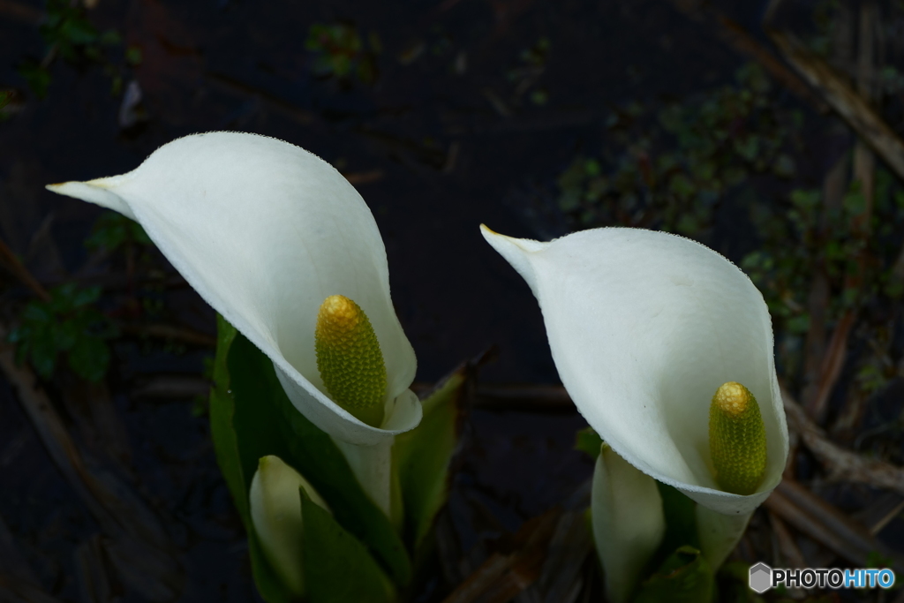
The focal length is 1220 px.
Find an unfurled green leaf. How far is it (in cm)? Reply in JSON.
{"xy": [428, 457], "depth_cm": 39.8}
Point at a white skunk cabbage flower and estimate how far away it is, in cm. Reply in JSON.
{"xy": [274, 265], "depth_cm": 34.6}
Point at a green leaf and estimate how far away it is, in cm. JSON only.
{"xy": [289, 440], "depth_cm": 38.1}
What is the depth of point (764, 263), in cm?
49.3
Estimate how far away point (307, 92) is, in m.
0.536
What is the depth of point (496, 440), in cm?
47.3
